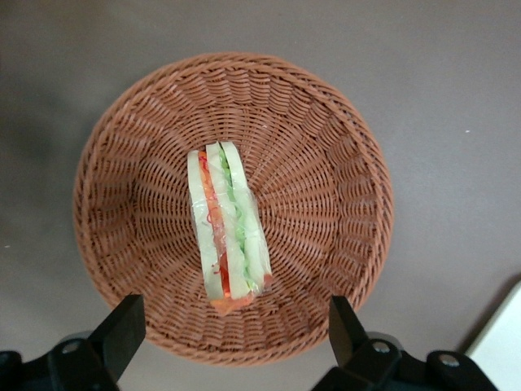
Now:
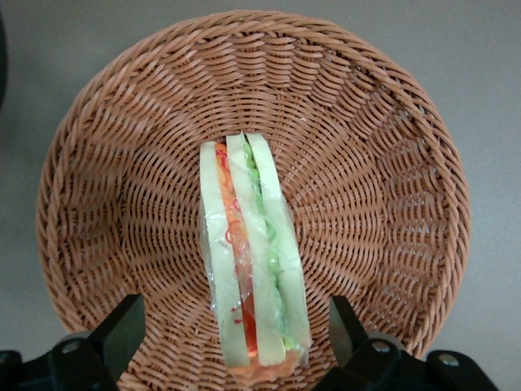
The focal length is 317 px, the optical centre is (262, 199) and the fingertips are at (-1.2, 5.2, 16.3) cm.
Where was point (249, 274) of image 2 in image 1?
[223, 242]
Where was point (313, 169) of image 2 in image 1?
[275, 164]
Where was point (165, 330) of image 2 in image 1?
[175, 297]
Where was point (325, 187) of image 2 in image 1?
[285, 177]
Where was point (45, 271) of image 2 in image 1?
[83, 256]
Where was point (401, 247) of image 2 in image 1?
[350, 218]
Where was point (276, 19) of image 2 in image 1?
[231, 58]
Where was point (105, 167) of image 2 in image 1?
[118, 176]
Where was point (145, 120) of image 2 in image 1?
[145, 138]
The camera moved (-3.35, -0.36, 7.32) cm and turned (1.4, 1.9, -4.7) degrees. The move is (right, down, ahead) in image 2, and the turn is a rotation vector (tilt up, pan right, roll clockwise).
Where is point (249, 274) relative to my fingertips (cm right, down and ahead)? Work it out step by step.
Same point in image 1: (223, 242)
Lens distortion: small
With the camera's turn undone = (223, 242) rotated by (-1.4, -1.9, 4.7) degrees = (208, 246)
Parallax in x = 208 - 249 = -41 px
Pixels from centre = 208 - 262 = -54 px
Depth = (focal length * move right - pixels from centre * move ahead) / parallax = (317 * (-3.35) - (-54) * 7.32) / (-41) = (-1061.95 - (-395.28)) / (-41) = -666.67 / (-41) = 16.3 cm
Right of the camera = (x - centre x) * depth / focal length = (249 - 262) * 16.3 / 317 = -0.7 cm
Down from the camera = (y - centre y) * depth / focal length = (274 - 199) * 16.3 / 317 = 3.9 cm
Offset = (right, down, depth) - fingertips = (-0.7, 3.9, 16.3) - (-1.2, 5.2, 16.3) = (0.5, -1.3, 0.0) cm
Between the fingers? maybe
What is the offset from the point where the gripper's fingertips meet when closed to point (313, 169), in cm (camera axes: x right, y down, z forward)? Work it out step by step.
Same point in image 1: (275, 164)
Lens distortion: small
With the camera's turn undone = (275, 164) rotated by (-1.4, -1.9, 4.7) degrees = (267, 173)
Parallax in x = 267 - 313 = -46 px
Pixels from centre = 267 - 262 = 5 px
Depth = (focal length * move right - pixels from centre * move ahead) / parallax = (317 * (-3.35) - 5 * 7.32) / (-46) = (-1061.95 - 36.6) / (-46) = -1098.55 / (-46) = 23.9 cm
Right of the camera = (x - centre x) * depth / focal length = (313 - 262) * 23.9 / 317 = 3.8 cm
Down from the camera = (y - centre y) * depth / focal length = (169 - 199) * 23.9 / 317 = -2.3 cm
Offset = (right, down, depth) - fingertips = (3.8, -2.3, 23.9) - (-1.2, 5.2, 16.3) = (5.0, -7.5, 7.6) cm
Between the fingers? no
